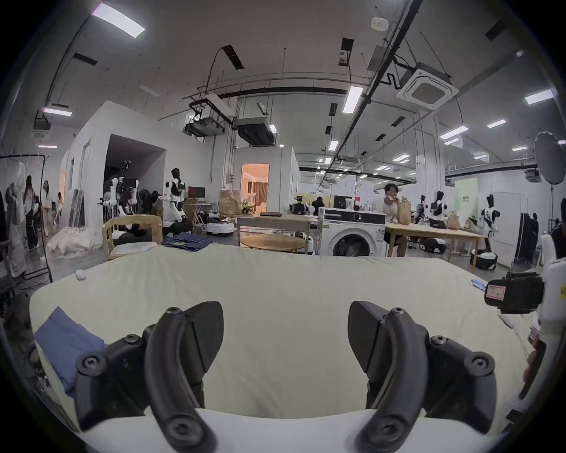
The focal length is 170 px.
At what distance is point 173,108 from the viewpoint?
12.305ft

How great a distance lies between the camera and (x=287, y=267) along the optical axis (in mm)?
768

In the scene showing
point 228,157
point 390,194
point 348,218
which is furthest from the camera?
point 228,157

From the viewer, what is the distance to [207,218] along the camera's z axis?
4.020 meters

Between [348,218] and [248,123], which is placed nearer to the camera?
[348,218]

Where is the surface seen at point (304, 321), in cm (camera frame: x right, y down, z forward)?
(5.3, 24.0, 38.2)

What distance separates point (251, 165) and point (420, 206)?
20.707ft

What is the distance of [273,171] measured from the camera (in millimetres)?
6193

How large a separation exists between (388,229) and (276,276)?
49.31 inches

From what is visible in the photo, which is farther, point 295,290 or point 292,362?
point 295,290

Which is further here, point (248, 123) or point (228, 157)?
point (228, 157)

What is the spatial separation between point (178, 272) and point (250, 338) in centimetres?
43.1

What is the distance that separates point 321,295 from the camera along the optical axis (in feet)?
1.716

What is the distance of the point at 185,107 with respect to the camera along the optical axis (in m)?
3.838

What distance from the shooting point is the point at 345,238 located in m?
1.440

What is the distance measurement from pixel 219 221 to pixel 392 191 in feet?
12.131

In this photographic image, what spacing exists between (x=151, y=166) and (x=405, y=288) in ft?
19.636

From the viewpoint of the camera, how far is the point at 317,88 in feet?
9.683

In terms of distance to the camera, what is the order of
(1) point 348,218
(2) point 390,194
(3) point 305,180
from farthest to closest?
1. (3) point 305,180
2. (2) point 390,194
3. (1) point 348,218

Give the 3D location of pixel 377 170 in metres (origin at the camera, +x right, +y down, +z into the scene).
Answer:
(4.419, -2.695, 6.839)

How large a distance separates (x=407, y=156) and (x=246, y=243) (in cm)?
751.9

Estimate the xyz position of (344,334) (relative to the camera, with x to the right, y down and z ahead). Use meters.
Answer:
(0.144, 0.254, 0.328)

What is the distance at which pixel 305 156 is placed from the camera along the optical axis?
7.234 meters
